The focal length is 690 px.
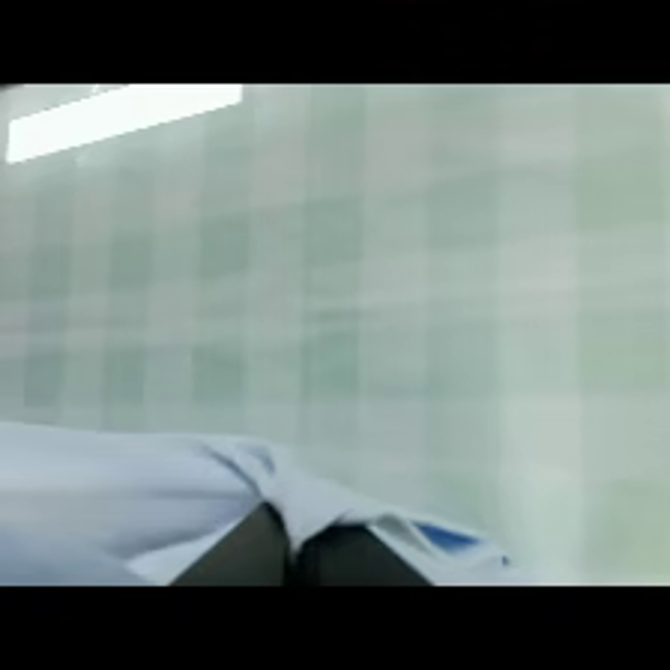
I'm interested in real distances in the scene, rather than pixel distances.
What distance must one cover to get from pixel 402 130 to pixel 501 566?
10.12 inches

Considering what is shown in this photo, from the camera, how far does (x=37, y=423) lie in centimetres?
52.1

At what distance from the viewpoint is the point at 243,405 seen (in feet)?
1.442

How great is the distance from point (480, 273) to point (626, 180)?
8.5cm

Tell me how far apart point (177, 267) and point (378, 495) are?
213 mm

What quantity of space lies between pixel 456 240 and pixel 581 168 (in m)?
0.073

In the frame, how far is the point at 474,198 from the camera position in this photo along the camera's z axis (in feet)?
1.273

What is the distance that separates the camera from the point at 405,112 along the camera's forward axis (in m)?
0.414

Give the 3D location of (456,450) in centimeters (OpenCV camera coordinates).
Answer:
(8.9, 4.2, 37.1)

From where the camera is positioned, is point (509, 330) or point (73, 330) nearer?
point (509, 330)

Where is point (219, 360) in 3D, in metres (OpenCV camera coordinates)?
(-0.047, -0.008, 0.453)

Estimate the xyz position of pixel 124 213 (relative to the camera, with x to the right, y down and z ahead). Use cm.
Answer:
(-12.4, -11.8, 50.8)

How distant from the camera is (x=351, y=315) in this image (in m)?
0.414

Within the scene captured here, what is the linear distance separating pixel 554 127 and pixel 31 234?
0.394 m

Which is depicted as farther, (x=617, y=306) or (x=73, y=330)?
(x=73, y=330)

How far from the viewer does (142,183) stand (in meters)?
0.503

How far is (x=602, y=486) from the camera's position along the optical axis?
13.19 inches

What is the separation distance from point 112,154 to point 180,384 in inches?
7.57

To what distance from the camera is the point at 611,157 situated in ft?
1.176

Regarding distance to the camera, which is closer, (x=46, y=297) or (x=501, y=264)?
(x=501, y=264)

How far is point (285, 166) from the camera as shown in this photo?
17.67 inches
